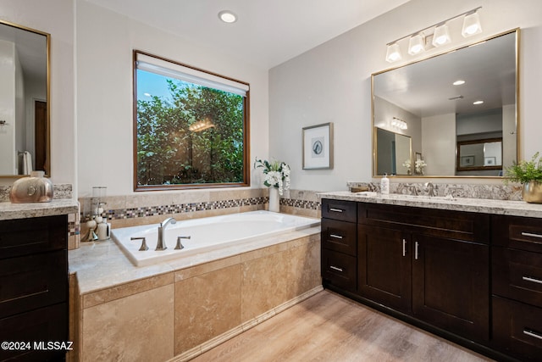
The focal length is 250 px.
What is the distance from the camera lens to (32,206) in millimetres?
1393

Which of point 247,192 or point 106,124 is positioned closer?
point 106,124

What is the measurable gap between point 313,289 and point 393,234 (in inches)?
37.5

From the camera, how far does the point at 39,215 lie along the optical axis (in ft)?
4.25

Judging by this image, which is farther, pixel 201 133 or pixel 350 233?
pixel 201 133

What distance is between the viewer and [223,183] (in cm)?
340

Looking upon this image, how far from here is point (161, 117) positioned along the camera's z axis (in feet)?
9.42

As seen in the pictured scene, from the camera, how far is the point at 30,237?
4.24 feet

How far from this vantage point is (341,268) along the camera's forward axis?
90.2 inches

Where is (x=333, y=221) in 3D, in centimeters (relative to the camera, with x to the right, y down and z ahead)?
(59, 38, 236)

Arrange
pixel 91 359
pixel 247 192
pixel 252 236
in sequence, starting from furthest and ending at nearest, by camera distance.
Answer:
1. pixel 247 192
2. pixel 252 236
3. pixel 91 359

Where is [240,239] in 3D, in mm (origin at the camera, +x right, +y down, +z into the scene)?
(-251, 474, 2025)

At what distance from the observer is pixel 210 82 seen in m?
3.20

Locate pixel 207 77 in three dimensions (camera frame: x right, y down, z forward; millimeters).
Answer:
(-791, -1295, 3131)

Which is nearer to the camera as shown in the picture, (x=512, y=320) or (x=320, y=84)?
(x=512, y=320)

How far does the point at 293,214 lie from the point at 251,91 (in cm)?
185

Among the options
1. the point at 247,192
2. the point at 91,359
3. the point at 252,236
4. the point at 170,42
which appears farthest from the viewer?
the point at 247,192

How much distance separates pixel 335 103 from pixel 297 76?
761 mm

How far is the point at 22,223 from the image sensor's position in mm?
1271

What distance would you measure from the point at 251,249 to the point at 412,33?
2407 millimetres

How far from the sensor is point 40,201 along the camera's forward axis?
1.56m

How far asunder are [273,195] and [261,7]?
2.15 meters

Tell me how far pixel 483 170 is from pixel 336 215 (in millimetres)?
1169
